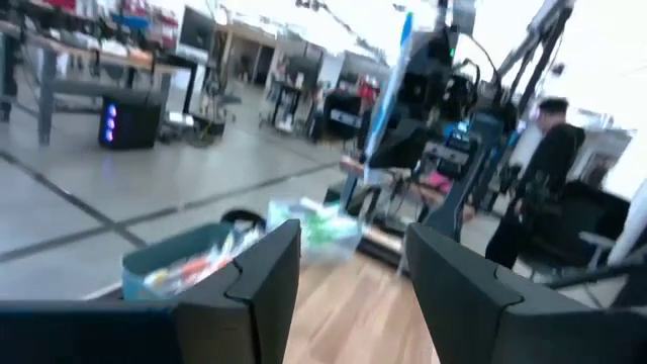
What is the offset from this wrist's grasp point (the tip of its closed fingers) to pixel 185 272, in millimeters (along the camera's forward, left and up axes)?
(342, 204, -103)

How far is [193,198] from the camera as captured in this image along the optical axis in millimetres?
2736

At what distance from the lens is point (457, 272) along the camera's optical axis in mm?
72

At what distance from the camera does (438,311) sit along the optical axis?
82mm

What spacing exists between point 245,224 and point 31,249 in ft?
5.279

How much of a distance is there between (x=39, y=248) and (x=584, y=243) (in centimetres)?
341.0

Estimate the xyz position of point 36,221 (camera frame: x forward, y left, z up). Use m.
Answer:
(1.831, 1.631, -0.211)

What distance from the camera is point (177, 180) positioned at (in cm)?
295.8

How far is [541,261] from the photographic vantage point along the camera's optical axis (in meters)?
2.367

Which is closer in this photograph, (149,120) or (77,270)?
(77,270)

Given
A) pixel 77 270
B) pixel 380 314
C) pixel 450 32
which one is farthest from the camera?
pixel 77 270

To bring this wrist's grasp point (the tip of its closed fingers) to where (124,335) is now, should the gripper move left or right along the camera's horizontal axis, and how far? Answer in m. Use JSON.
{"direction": "left", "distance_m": 0.032}

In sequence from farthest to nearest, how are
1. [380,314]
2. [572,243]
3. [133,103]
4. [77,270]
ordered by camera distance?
[133,103] → [572,243] → [77,270] → [380,314]

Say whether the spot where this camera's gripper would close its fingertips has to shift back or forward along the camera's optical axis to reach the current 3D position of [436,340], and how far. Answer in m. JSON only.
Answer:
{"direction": "back", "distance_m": 0.025}

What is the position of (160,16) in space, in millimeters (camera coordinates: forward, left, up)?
(4386, 2234, 2272)

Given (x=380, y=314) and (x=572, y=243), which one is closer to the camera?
(x=380, y=314)

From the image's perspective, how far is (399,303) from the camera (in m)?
0.654

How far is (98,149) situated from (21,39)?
99.8 cm

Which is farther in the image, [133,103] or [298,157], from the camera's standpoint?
[298,157]

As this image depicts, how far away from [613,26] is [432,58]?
506.7 cm

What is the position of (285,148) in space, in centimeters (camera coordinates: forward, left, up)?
(536.9, 65.2, 59.8)

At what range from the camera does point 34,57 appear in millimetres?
2793

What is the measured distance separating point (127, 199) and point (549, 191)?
267.3 centimetres

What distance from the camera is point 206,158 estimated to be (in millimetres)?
3777

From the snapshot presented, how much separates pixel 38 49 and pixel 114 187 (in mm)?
1389

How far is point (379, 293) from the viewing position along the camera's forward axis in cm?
66.8

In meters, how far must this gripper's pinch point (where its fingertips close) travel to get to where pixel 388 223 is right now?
2.951
